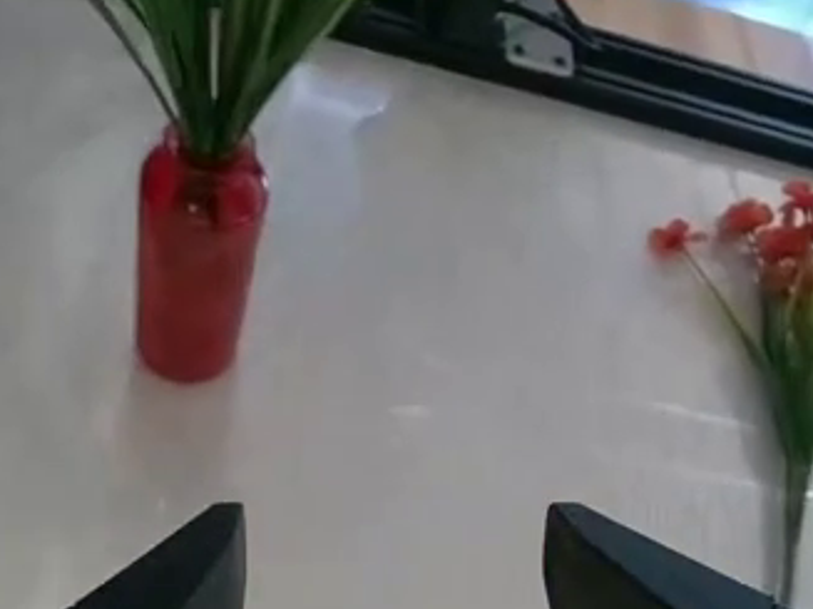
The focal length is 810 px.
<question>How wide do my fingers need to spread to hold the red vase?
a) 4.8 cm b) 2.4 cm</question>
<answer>a</answer>
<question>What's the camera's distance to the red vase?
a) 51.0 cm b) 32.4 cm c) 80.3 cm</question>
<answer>b</answer>
